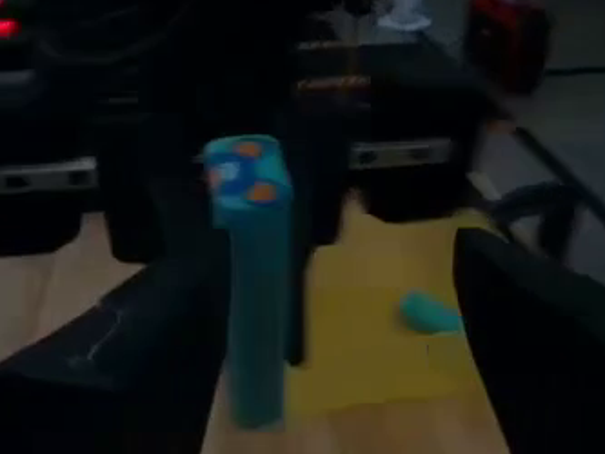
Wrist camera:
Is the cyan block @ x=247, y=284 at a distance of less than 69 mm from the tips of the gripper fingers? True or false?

True.

